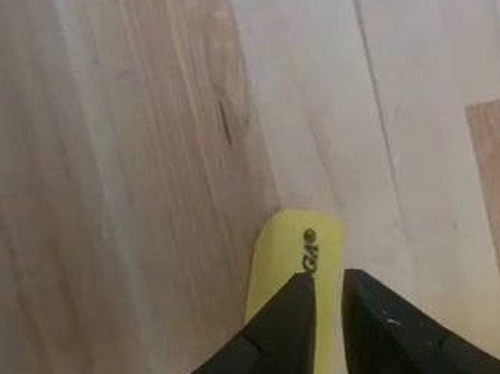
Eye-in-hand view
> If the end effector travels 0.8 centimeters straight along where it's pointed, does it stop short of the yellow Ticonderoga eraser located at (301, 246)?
Yes
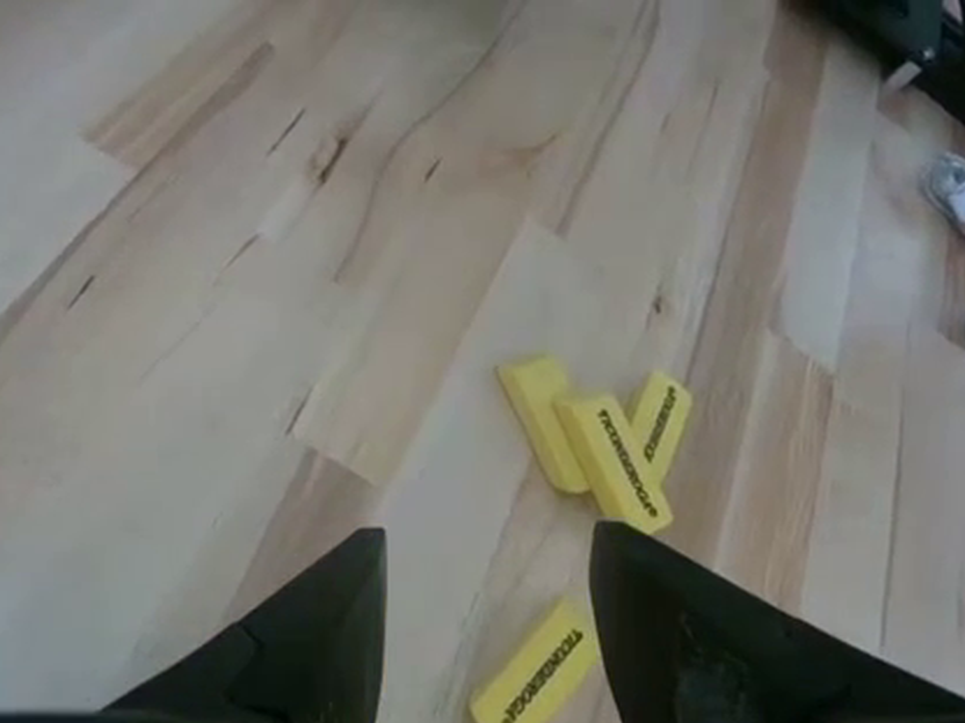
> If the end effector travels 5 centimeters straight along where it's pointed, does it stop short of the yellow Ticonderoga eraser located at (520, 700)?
Yes
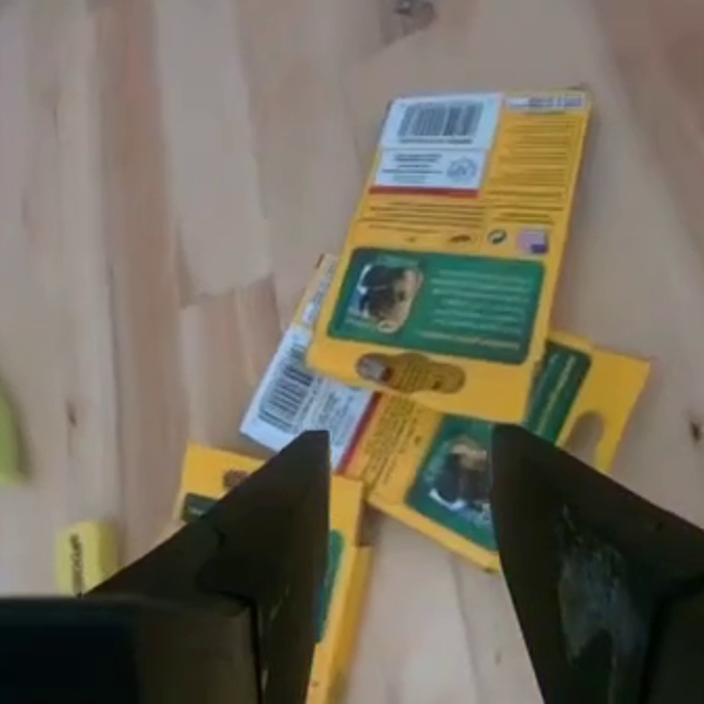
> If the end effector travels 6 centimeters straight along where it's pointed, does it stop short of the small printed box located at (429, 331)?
Yes
